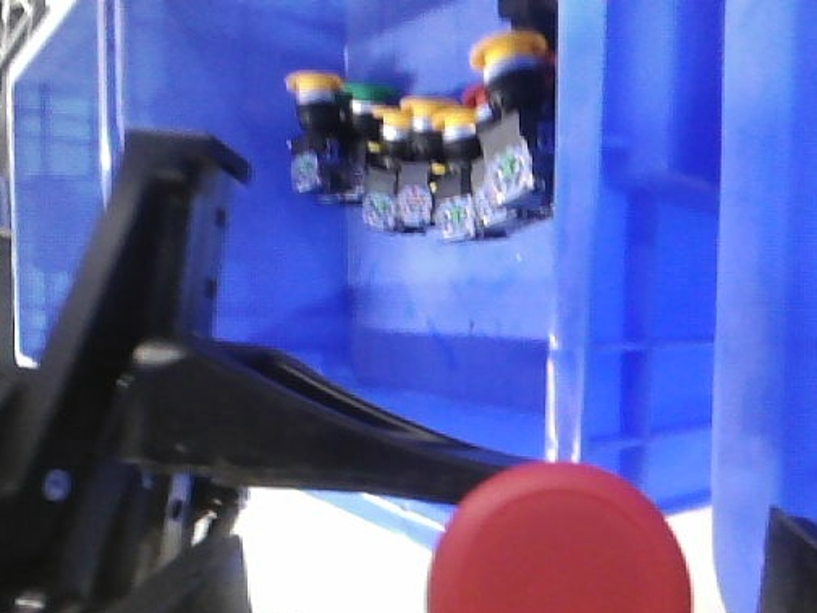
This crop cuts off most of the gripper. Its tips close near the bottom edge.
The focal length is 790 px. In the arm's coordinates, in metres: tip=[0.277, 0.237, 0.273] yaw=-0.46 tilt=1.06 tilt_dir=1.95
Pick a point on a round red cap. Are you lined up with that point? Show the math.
Round red cap: at (558, 604)
Spot straight below the gripper: (504, 586)
Gap right in the image ≈ 0.013 m
Gap up in the image ≈ -0.002 m
Image right, in the arm's axes = (cos(yaw), sin(yaw)) = (cos(-0.46), sin(-0.46)) = (0.896, -0.444)
Image up, in the arm's axes = (-sin(yaw), cos(yaw)) = (0.444, 0.896)
Move = gap right · image right + gap up · image up = 0.013 · (0.896, -0.444) + (-0.002) · (0.444, 0.896) = (0.011, -0.008) m
Goal = tip + move = (0.277, 0.237) + (0.011, -0.008) = (0.288, 0.229) m
Distance to move = √(0.011² + (-0.008)²) = 0.014 m
Lined up (within 0.02 m)? 0.014 < 0.02, so yes
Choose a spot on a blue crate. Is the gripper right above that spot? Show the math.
Blue crate: at (623, 243)
Spot straight below the gripper: (504, 586)
Gap right in the image ≈ -0.031 m (measured in the arm's xy plane; from this camera angle, the point appears right of the landing spot)
Gap up in the image ≈ 0.082 m
Image right, in the arm's axes = (cos(yaw), sin(yaw)) = (cos(-0.46), sin(-0.46)) = (0.896, -0.444)
Image up, in the arm's axes = (-sin(yaw), cos(yaw)) = (0.444, 0.896)
Move = gap right · image right + gap up · image up = -0.031 · (0.896, -0.444) + 0.082 · (0.444, 0.896) = (0.009, 0.087) m
Goal = tip + move = (0.277, 0.237) + (0.009, 0.087) = (0.286, 0.324) m
Distance to move = √(0.009² + 0.087²) = 0.087 m
Lined up (within 0.02 m)? 0.087 ≥ 0.02, so no
